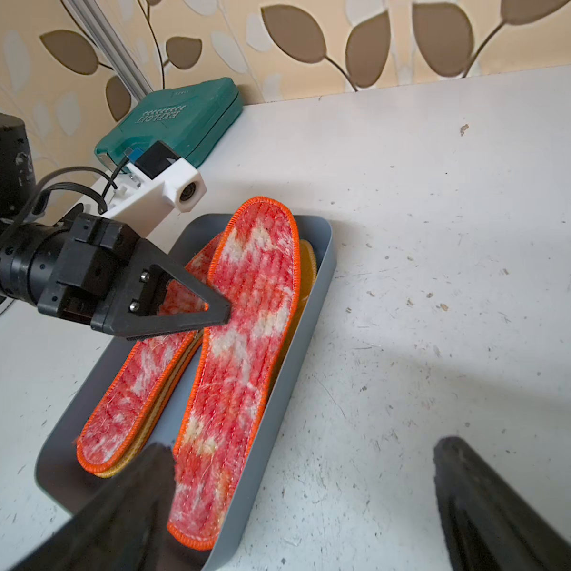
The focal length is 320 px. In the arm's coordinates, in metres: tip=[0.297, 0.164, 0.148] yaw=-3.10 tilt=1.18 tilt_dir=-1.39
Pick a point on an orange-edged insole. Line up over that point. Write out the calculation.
Orange-edged insole: pixel (254, 272)
Where the gripper would land: (375, 514)
Error right in the image: about -0.066 m
Error up in the image: about 0.150 m
Image right, in the arm's axes = (cos(yaw), sin(yaw)) = (cos(-3.10), sin(-3.10)) = (-0.999, -0.042)
Image up, in the arm's axes = (-sin(yaw), cos(yaw)) = (0.042, -0.999)
Move = error right * image right + error up * image up = -0.066 * (-0.999, -0.042) + 0.150 * (0.042, -0.999) = (0.072, -0.147) m
Target = tip + move = (0.297, 0.164) + (0.072, -0.147) = (0.369, 0.017) m
Length of the move = sqrt(0.072^2 + (-0.147)^2) = 0.164 m
Lined up to begin with (within 0.02 m)? 0.164 >= 0.02, so no
